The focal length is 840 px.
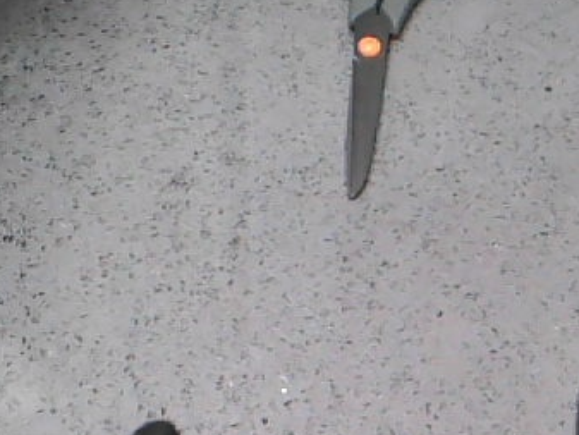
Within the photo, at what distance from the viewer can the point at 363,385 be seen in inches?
11.17

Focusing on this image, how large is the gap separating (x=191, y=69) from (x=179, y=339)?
13.0 centimetres

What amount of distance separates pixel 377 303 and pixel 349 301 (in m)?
0.01

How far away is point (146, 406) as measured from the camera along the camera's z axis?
278 millimetres

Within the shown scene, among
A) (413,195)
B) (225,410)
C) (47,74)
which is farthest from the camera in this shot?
(47,74)

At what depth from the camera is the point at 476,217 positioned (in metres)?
0.33

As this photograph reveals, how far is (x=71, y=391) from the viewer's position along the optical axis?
28.1 centimetres

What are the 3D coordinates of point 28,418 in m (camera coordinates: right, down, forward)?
(-0.082, 0.064, 0.276)

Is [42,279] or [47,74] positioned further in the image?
[47,74]

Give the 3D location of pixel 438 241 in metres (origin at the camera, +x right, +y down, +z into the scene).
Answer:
(0.057, 0.009, 0.319)

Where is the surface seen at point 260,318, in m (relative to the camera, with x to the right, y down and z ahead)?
(-0.010, 0.036, 0.298)

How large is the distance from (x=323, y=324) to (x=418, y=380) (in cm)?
3.9

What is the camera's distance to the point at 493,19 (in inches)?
15.62

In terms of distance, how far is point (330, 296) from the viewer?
0.997 feet

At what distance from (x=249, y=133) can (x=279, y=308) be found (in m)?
0.08

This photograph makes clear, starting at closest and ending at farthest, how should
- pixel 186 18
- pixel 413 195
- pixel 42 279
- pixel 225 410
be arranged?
pixel 225 410, pixel 42 279, pixel 413 195, pixel 186 18

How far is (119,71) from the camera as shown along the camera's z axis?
0.37 meters

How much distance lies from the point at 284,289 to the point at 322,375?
0.119 ft

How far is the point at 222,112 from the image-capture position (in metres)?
0.35

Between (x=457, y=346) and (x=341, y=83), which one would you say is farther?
(x=341, y=83)

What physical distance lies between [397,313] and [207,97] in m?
0.13

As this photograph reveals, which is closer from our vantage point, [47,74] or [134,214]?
[134,214]

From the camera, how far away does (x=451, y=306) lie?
30.2cm
